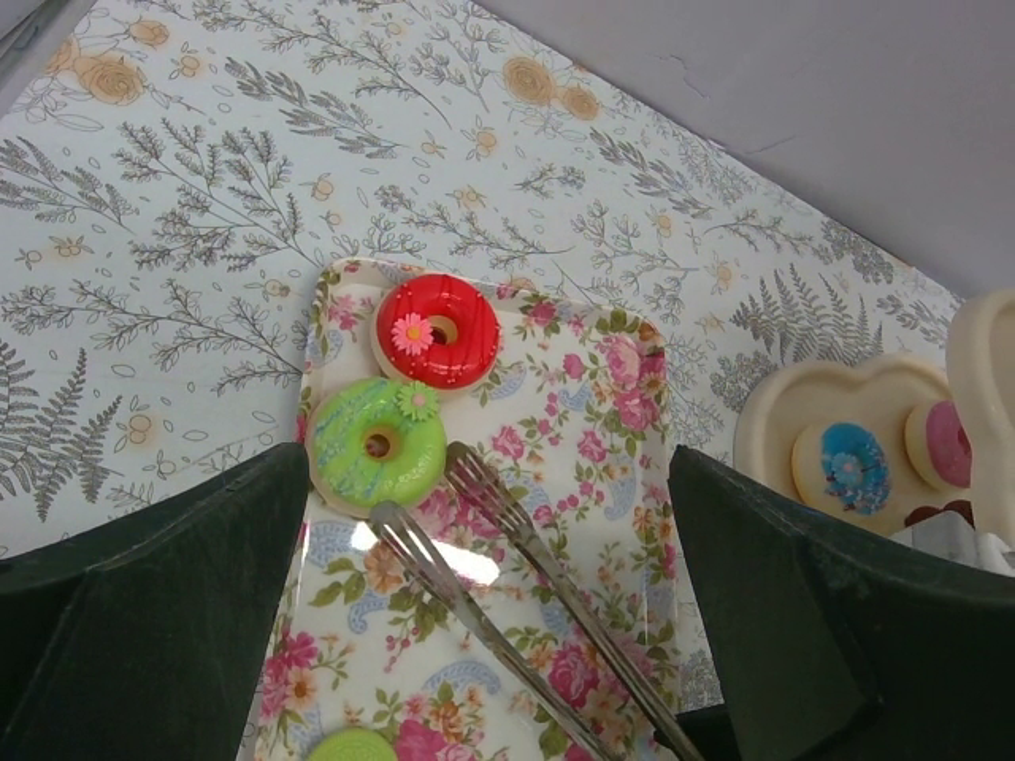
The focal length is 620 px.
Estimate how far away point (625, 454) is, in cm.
37.6
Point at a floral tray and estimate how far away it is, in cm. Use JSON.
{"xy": [371, 653], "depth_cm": 29.4}
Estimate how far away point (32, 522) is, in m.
0.263
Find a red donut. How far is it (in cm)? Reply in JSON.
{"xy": [435, 324], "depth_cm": 32.4}
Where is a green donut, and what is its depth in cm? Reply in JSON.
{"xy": [375, 435], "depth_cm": 29.8}
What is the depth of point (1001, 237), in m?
0.489
